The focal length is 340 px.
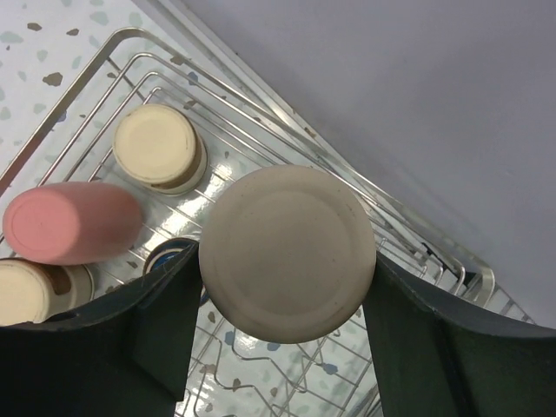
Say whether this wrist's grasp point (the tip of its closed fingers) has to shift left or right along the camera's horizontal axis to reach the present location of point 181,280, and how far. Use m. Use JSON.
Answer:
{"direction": "left", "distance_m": 0.035}

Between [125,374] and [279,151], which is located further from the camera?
[279,151]

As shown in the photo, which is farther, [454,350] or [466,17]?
[466,17]

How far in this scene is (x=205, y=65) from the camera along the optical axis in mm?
397

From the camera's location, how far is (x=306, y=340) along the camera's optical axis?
0.12 metres

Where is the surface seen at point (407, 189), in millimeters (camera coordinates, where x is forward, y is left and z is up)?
(400, -143, 28)

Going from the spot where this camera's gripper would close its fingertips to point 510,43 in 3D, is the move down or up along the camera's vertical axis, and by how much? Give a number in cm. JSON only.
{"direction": "up", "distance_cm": 11.1}

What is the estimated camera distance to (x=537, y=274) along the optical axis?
0.35 metres

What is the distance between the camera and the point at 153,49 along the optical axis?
38.1 centimetres

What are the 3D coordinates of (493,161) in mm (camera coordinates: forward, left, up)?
(264, -162, 41)

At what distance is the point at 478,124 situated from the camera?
0.806 feet

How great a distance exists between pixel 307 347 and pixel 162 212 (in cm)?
22.8

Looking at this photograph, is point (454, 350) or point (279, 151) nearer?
point (454, 350)

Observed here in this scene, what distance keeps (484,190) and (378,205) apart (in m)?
0.15

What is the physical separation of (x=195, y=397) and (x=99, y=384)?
0.36 metres

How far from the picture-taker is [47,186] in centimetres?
24.5

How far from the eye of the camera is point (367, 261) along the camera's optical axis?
120mm

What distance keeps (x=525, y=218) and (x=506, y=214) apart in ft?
0.05

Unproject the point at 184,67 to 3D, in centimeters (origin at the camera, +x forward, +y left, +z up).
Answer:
(38.6, 11.4, 16.7)

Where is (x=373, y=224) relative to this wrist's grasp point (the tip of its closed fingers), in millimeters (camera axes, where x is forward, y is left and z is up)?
(275, -112, 5)

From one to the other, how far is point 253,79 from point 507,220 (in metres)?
0.32

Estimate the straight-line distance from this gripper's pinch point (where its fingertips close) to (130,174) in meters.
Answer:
0.18

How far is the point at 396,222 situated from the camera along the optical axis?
44.4cm

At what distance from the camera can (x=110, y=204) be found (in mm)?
293

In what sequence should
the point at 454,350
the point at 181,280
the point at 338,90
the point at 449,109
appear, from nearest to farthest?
the point at 454,350 < the point at 181,280 < the point at 449,109 < the point at 338,90

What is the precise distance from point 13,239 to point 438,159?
1.133 ft

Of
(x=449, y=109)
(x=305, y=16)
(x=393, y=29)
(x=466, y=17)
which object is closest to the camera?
(x=466, y=17)
